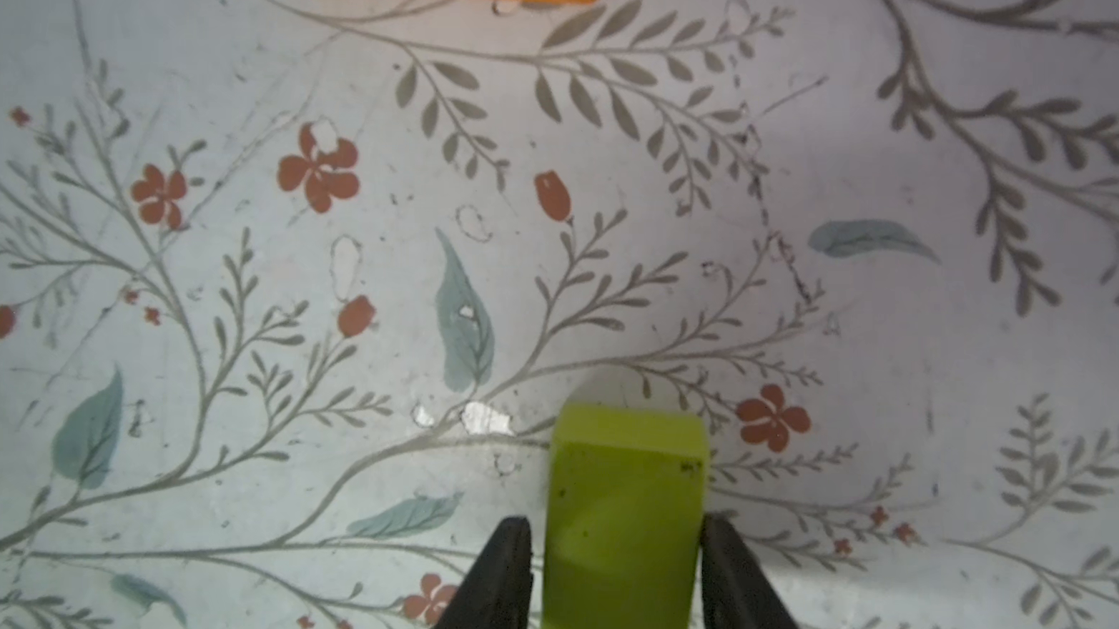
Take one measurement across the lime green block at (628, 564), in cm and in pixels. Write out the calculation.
Physical span ≈ 2.9 cm
Edges: (545, 558), (695, 569)
Apparent span = sqrt((695 - 545)^2 + (569 - 558)^2) = 150 px
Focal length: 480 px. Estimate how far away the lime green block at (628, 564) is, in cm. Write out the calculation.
Distance from the camera = focal length * physical span / apparent span = 480 * 2.9 / 150 = 9.3 cm
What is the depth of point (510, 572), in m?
0.08
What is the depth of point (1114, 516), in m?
0.10
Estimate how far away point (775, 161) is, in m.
0.09
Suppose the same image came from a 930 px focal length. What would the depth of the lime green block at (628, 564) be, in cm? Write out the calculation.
Distance from the camera = focal length * physical span / apparent span = 930 * 2.9 / 150 = 18.0 cm
